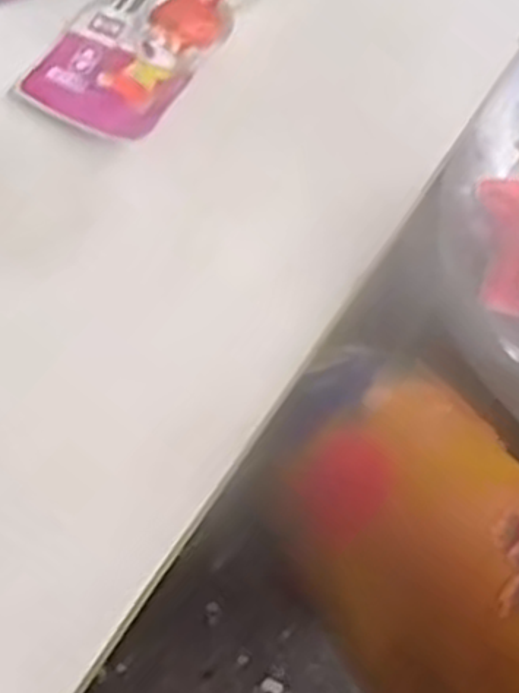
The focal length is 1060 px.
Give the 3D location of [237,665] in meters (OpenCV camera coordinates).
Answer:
(-0.017, 0.249, 0.826)

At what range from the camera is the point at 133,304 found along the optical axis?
1.454 feet

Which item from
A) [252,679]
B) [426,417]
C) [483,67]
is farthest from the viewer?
[252,679]

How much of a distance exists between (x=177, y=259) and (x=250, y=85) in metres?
0.09

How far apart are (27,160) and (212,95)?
0.09 m

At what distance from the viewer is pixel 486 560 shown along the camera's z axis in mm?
396

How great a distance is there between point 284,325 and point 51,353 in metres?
0.10

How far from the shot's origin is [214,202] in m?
0.45

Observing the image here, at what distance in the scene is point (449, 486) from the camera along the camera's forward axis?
407 mm

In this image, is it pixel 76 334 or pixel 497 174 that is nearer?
pixel 76 334

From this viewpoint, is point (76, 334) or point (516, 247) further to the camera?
point (516, 247)

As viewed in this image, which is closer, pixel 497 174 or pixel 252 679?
pixel 252 679

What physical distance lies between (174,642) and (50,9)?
51.5cm

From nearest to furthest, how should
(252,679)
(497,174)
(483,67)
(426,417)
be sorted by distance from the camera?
(426,417) → (483,67) → (252,679) → (497,174)

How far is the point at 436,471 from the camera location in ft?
1.34

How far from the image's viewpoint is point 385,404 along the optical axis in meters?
0.43

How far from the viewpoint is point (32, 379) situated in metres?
0.44

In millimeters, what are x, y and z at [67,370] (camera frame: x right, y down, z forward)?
(-76, 10, 437)

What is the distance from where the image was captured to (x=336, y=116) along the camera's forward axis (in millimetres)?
461

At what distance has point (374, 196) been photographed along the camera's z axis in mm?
444

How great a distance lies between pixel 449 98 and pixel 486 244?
1.367ft

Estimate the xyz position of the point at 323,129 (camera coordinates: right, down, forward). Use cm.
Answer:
(2.8, -9.3, 45.8)

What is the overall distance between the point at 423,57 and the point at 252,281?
132 millimetres
